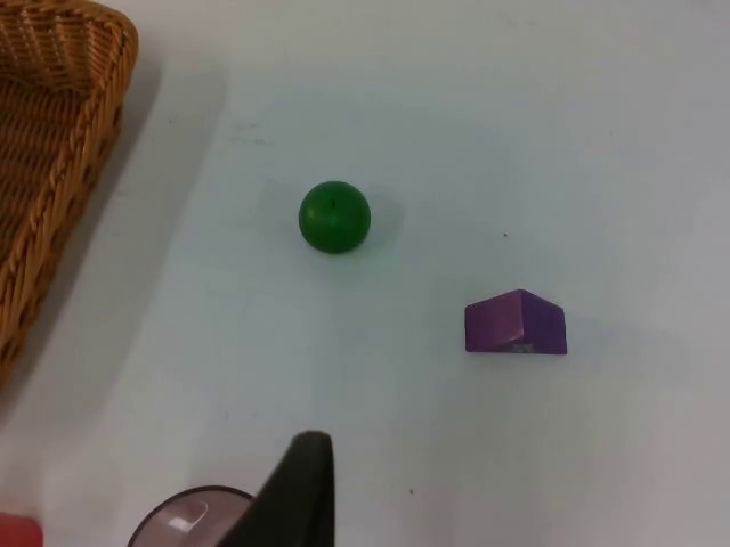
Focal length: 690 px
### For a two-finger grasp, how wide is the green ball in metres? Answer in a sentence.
The real-world width of the green ball is close to 0.044m.

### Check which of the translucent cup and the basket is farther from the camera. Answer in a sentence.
Comparing the basket and the translucent cup, the more distant object is the basket.

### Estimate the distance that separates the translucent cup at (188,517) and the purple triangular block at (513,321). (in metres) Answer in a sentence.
A straight line from the translucent cup to the purple triangular block would be 0.199m long.

